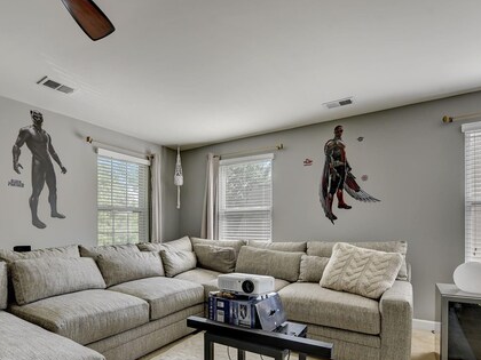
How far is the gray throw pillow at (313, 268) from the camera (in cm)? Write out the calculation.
Opposite edges: (300, 262), (326, 265)
Actual size ~ 26.8 cm
Size in pixels = sqrt((326 - 300)**2 + (265 - 262)**2) = 26 px
Focal length ~ 310 px
Depth = focal length * actual size / size in pixels = 310 * 26.8 / 26 = 319.5 cm
